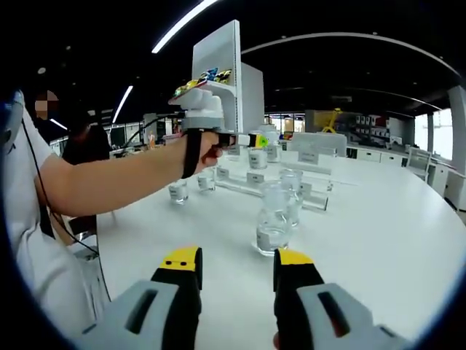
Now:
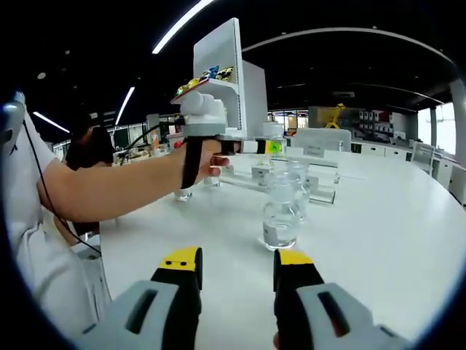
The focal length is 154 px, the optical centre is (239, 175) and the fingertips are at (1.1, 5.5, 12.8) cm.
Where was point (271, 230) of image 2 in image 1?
[263, 236]
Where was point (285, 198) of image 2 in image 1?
[277, 206]
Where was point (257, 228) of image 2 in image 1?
[251, 233]
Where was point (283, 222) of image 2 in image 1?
[276, 228]
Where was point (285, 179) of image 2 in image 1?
[278, 189]
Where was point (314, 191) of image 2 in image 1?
[307, 197]
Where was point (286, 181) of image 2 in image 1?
[279, 191]
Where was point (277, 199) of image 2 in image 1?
[269, 207]
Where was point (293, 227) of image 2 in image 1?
[285, 232]
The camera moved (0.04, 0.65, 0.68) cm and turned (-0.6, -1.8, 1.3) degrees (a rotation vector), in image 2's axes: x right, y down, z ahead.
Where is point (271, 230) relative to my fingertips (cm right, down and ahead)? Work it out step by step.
In image 1: (263, 236)
Lens distortion: small
Corrected for the turn = (263, 236) rotated by (0.6, 1.8, -1.3) degrees = (269, 234)
Shift in y = 234 - 230 = 4 px, too small to triangulate
Estimated depth: about 16.4 cm
Right of the camera: about 3.6 cm
Down from the camera: about 6.3 cm
Offset = (right, down, depth) - fingertips = (3.6, 6.3, 16.4) - (1.1, 5.5, 12.8) = (2.5, 0.8, 3.6) cm
Between the fingers? no
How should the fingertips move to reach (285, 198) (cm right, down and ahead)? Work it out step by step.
In image 1: (277, 206)
Lens distortion: small
Corrected for the turn = (277, 206) rotated by (0.6, 1.8, -1.3) degrees = (283, 204)
Shift in y = 204 - 198 = 6 px, too small to triangulate
Estimated depth: about 15.2 cm
Right of the camera: about 4.7 cm
Down from the camera: about 2.4 cm
Offset = (right, down, depth) - fingertips = (4.7, 2.4, 15.2) - (1.1, 5.5, 12.8) = (3.6, -3.1, 2.4) cm
Between the fingers? no
